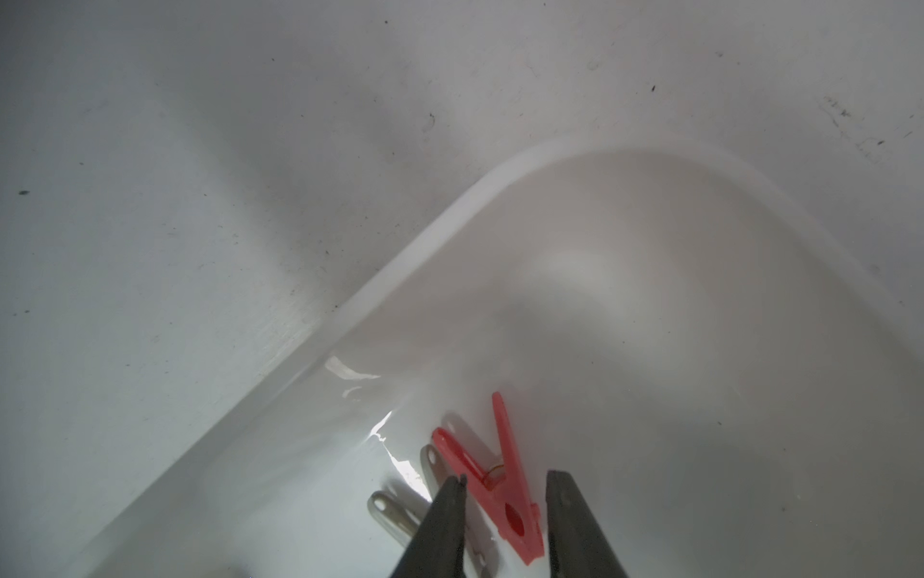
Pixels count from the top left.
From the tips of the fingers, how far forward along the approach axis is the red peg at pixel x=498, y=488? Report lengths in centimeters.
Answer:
2.2
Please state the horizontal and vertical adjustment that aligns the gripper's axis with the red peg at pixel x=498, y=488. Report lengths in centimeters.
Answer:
right by 0.5, down by 3.4
